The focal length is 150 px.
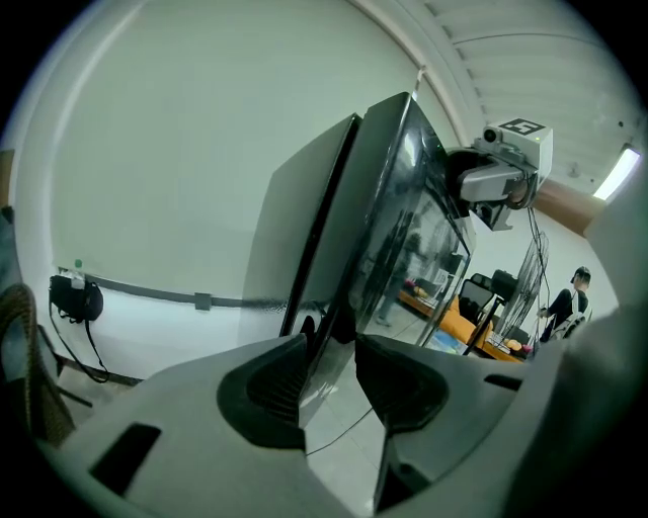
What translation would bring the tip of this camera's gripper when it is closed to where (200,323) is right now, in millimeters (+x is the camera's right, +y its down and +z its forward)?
(-601, 244, 453)

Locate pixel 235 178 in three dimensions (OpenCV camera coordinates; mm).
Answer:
(-368, -322, 512)

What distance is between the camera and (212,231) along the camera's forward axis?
1.802ft

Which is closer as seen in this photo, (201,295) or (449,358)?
(449,358)

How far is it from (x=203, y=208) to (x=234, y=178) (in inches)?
6.91

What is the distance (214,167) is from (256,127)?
22.9cm

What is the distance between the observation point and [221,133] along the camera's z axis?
1.338ft

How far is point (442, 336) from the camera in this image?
4.401 feet

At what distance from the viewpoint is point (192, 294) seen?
598 millimetres

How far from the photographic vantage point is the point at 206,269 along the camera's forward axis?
1.945 feet

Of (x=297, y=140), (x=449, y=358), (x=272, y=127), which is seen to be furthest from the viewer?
(x=297, y=140)

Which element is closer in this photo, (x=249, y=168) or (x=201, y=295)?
(x=249, y=168)

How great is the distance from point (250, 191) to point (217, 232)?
0.733ft

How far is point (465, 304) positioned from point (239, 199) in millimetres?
2746

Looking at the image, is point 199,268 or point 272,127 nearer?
point 272,127

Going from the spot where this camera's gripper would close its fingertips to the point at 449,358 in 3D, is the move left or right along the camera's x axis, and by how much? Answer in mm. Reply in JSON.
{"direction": "right", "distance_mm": 46}

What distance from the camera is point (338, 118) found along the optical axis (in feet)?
1.966

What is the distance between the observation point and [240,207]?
575 mm

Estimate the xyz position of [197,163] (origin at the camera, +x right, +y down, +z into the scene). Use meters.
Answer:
(-0.487, -0.361, 0.413)

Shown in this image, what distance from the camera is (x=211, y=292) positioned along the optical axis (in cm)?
64.1

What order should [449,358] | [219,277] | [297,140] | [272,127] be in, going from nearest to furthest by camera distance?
[449,358] → [272,127] → [297,140] → [219,277]

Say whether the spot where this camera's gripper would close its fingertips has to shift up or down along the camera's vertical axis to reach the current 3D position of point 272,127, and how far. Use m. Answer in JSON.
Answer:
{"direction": "up", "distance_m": 0.594}

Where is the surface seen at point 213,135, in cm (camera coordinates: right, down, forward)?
(-43.1, -46.8, 39.6)

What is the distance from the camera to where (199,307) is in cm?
61.6

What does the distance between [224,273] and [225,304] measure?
18.9 cm

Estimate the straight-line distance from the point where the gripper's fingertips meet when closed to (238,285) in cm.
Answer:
75.9

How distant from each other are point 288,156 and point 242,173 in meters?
0.205
